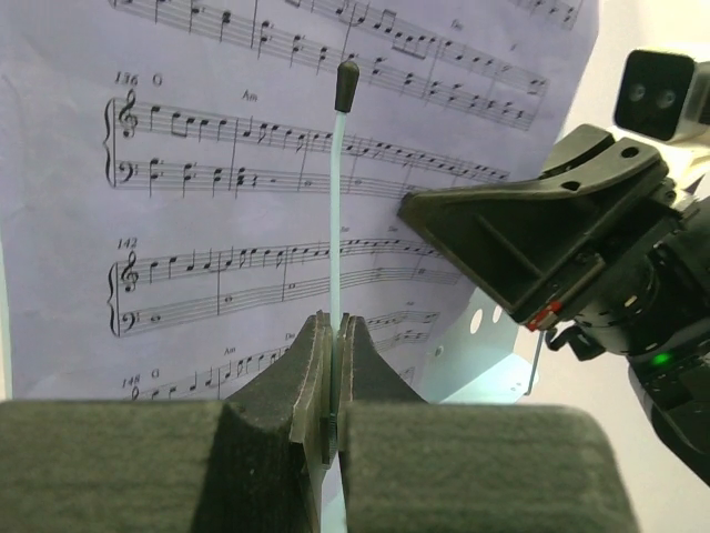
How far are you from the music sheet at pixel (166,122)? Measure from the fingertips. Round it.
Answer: Around 0.08 metres
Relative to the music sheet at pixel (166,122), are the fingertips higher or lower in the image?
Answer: Lower
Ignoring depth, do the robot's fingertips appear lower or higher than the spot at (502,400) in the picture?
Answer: Higher
